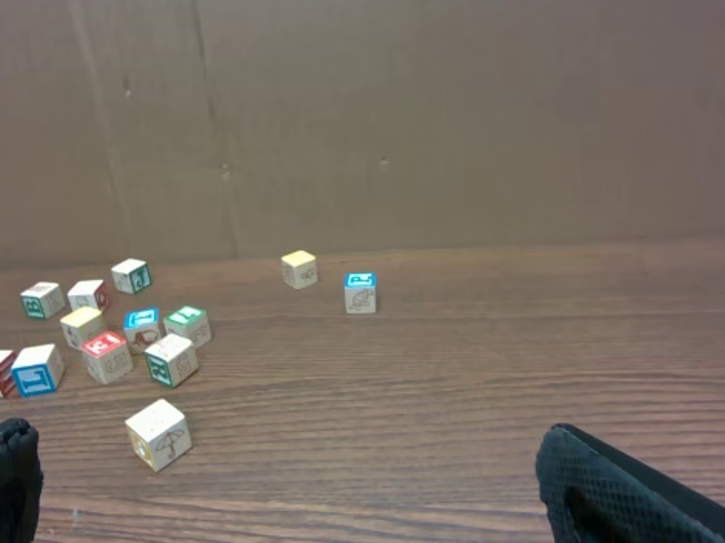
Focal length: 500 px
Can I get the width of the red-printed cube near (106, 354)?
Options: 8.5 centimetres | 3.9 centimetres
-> 3.9 centimetres
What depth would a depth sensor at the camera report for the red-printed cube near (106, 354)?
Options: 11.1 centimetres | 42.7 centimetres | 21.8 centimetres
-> 42.7 centimetres
